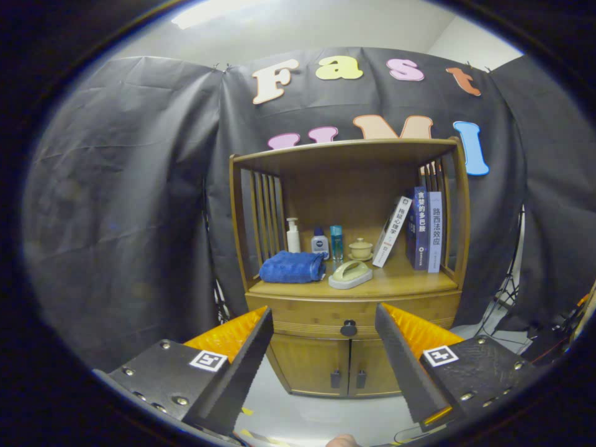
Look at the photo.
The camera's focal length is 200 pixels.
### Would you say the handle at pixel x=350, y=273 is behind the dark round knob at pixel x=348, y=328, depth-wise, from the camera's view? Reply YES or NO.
YES

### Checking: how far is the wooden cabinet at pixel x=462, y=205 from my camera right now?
0.337 m

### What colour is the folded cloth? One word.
Blue

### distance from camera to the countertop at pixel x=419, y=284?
0.408 m

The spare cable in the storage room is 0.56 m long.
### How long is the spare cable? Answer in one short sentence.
The spare cable is 0.56 m long.

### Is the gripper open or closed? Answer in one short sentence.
The gripper is open.

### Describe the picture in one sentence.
A gripper faces a wooden cabinet holding a cloth, a brush, bottles, a lidded cup and books, with dark curtains and colourful letters behind it.

